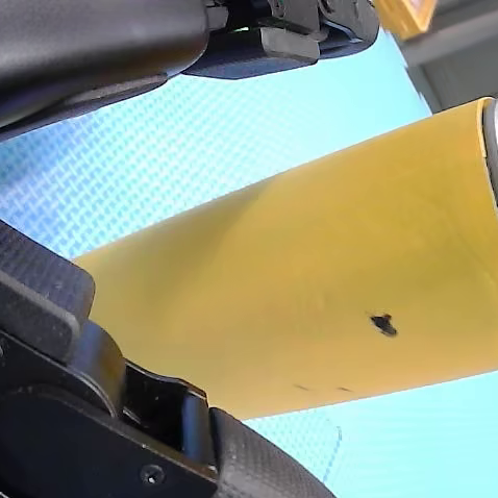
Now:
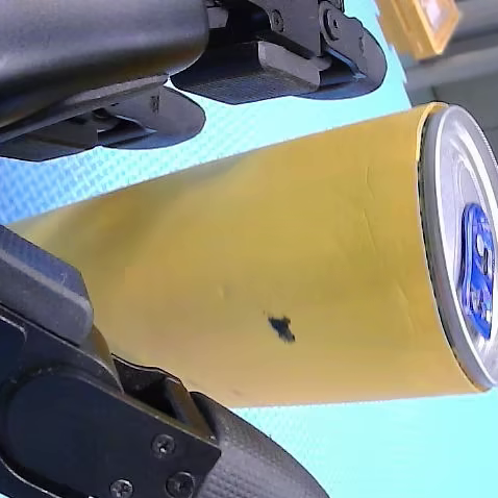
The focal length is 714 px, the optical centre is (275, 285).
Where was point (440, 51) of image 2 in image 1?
[425, 28]
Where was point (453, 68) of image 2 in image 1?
[440, 43]
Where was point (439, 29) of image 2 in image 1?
[420, 5]
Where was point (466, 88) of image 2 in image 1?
[453, 62]
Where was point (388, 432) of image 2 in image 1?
[437, 411]
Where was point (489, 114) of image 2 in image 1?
[480, 84]
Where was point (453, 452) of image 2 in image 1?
out of view
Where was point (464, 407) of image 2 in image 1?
out of view
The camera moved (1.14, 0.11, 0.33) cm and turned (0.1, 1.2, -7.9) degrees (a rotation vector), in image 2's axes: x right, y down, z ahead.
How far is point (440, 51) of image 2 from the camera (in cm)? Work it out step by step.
In image 1: (425, 28)
Lens distortion: too large to triangulate
Depth: about 158.0 cm
